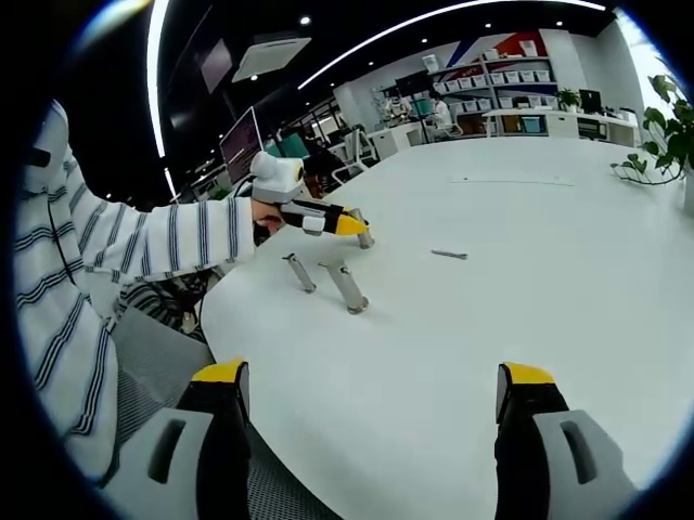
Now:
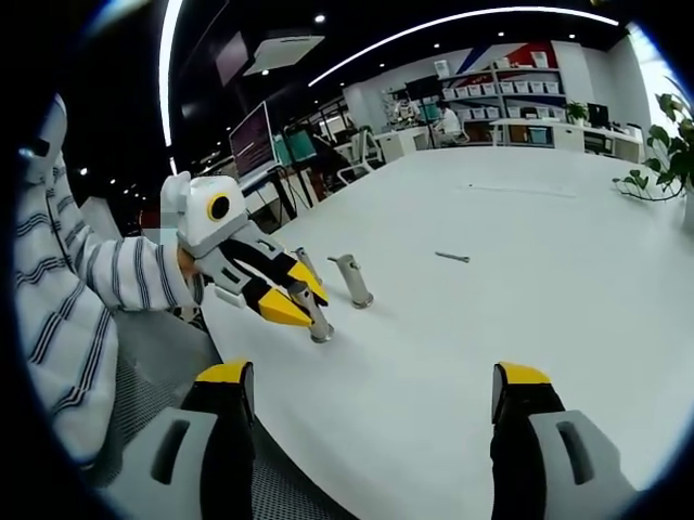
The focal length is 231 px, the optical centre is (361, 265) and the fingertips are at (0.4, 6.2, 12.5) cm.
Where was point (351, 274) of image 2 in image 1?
[343, 279]
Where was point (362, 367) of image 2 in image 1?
[360, 371]
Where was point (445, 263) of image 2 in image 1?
[441, 261]
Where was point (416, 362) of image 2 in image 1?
[415, 367]
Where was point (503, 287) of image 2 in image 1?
[503, 283]
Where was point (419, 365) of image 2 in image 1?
[418, 370]
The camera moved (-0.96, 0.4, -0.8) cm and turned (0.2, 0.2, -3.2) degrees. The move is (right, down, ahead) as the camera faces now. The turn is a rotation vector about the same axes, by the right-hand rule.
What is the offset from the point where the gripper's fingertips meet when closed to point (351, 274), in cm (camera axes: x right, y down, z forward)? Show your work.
Match in image 1: (343, 279)
Lens distortion: small
Without the rotation = (343, 279) rotated by (-0.2, -0.2, 3.2) degrees = (341, 279)
Shift in x = 341 - 351 = -10 px
Pixels from centre = 341 - 361 = -20 px
Depth = (focal length · move right - pixels from centre · move ahead) / shift = (231 · (-0.96) - (-20) · (-0.8)) / (-10) = (-221.76 - 16) / (-10) = -237.76 / (-10) = 23.8 cm
Right of the camera = (x - centre x) · depth / focal length = (351 - 361) · 23.8 / 231 = -1.0 cm
Down from the camera = (y - centre y) · depth / focal length = (274 - 265) · 23.8 / 231 = 0.9 cm
Offset = (right, down, depth) - fingertips = (-1.0, 0.9, 23.8) - (0.4, 6.2, 12.5) = (-1.4, -5.3, 11.3) cm
Between the fingers? no
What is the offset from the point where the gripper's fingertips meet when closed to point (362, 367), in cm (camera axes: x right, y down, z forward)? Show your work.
Match in image 1: (360, 371)
Lens distortion: too large to triangulate
Estimated depth ≈ 20.2 cm
Right of the camera ≈ 0.1 cm
Down from the camera ≈ 9.7 cm
Offset = (right, down, depth) - fingertips = (0.1, 9.7, 20.2) - (0.4, 6.2, 12.5) = (-0.3, 3.5, 7.7) cm
Between the fingers? no
